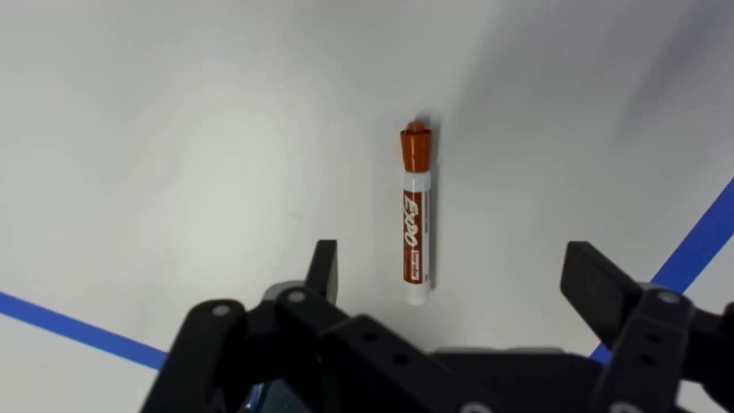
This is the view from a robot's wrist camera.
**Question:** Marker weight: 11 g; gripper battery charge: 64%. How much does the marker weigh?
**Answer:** The marker weighs 11 g.

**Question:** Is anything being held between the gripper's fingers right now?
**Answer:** No, the gripper's fingers are open with nothing held between them.

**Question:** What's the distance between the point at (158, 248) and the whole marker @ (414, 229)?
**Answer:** 7.3 in

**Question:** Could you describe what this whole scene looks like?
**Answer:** A white Expo marker with a reddish-orange cap and label lies on a pale, smooth surface. Strips of blue tape cross the surface on the left and right, and the black fingers of an open gripper reach in from the bottom.

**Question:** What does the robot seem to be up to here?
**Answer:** It seems to be getting ready to pick up the marker.

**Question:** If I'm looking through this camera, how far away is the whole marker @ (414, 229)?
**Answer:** 10.6 in

